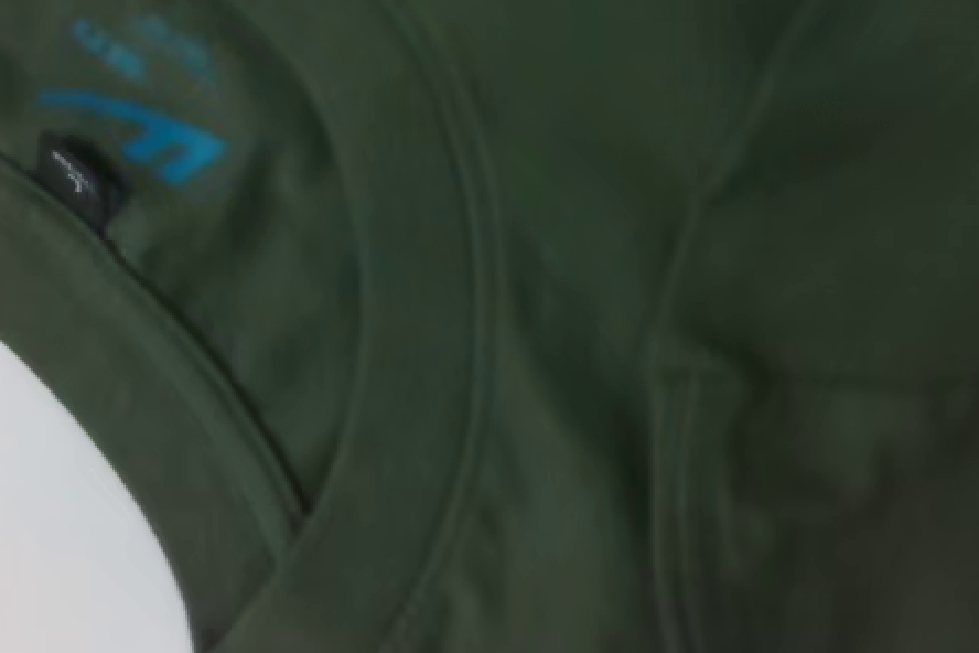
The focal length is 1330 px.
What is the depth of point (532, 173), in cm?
22.6
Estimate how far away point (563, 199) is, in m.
0.225
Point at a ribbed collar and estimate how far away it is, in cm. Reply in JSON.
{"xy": [406, 301], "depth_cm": 22.9}
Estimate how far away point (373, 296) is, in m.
0.230
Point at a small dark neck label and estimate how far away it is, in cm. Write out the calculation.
Location: (82, 179)
Opposite edges: (40, 141), (119, 211)
Apparent span = √((119 − 40)² + (211 − 141)²) = 106 px
Real span ≈ 2.0 cm
Depth = focal length × real span ÷ apparent span = 1330 × 2.0 ÷ 106 = 25.1 cm
